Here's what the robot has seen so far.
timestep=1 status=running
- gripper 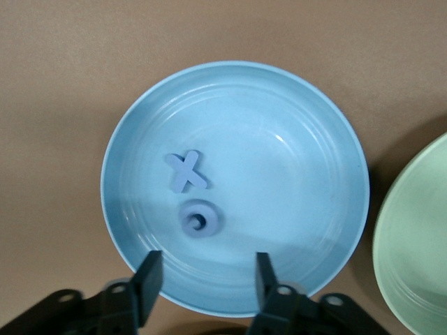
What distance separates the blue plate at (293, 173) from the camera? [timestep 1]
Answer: 213mm
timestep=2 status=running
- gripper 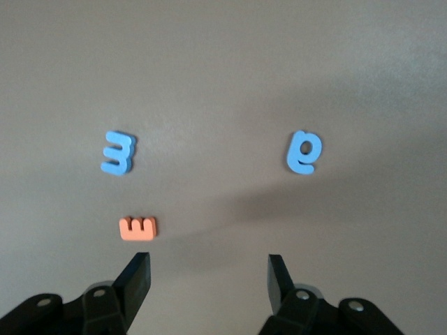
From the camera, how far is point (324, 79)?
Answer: 213mm
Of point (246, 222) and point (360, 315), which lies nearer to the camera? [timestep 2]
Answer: point (360, 315)
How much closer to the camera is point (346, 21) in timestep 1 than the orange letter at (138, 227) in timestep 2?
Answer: 53mm
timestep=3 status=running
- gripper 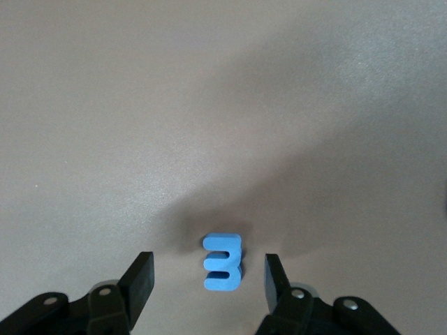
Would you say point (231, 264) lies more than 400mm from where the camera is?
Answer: no
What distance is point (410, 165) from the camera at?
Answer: 164mm
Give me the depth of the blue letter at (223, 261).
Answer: 174mm
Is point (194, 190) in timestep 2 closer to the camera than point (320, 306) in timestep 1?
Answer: no
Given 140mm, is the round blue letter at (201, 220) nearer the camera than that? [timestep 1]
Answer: no
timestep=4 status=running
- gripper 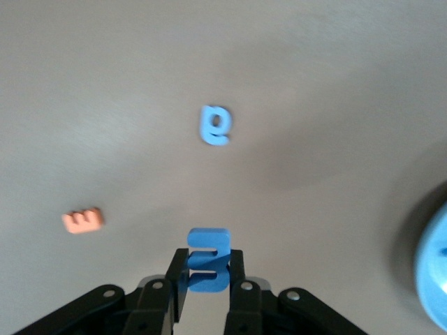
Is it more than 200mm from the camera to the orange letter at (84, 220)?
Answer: yes
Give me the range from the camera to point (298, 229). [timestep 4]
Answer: 273mm
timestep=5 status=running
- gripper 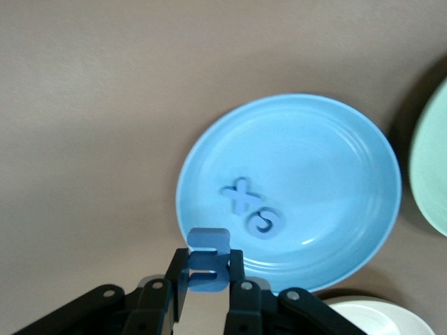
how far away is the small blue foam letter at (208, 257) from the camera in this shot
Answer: 147mm
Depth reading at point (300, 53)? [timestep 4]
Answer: 228mm
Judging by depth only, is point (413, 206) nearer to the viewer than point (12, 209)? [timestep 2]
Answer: yes
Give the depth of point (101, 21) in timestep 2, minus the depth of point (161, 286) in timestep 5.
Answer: 109mm
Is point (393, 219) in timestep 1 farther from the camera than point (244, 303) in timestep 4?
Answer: yes
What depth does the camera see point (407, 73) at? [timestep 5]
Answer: 227mm
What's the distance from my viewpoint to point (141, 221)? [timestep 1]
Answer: 225mm
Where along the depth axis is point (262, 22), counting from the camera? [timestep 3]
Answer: 161mm
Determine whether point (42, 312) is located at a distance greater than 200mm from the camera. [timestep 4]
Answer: yes
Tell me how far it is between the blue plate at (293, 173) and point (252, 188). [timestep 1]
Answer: 34mm
